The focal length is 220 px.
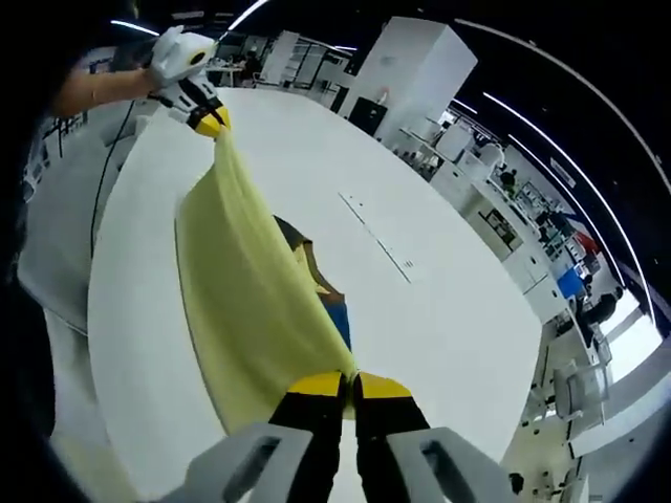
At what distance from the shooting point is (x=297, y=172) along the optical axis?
0.531m

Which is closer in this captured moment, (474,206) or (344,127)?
(344,127)

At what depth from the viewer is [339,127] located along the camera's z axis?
1018mm

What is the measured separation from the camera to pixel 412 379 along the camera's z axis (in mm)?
298

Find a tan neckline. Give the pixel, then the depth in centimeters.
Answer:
(315, 275), 34.5 centimeters

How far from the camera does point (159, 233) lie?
26.3 cm

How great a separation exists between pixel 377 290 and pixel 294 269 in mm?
257

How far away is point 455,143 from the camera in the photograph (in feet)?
6.037

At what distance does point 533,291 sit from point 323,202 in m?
2.157

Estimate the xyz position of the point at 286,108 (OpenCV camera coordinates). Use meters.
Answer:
(-0.337, -0.916, 0.978)

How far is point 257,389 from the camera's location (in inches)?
6.46

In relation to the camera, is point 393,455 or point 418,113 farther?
point 418,113

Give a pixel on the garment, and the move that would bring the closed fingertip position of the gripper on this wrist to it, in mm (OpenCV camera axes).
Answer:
[246, 304], offset (-93, -27, 40)

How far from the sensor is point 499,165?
121.72 inches

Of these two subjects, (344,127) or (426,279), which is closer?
(426,279)

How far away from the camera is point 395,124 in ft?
7.501

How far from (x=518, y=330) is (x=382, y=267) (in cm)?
52.1

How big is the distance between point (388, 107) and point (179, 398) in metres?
2.956

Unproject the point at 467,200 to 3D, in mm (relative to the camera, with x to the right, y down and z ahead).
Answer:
(1335, -765, 2105)
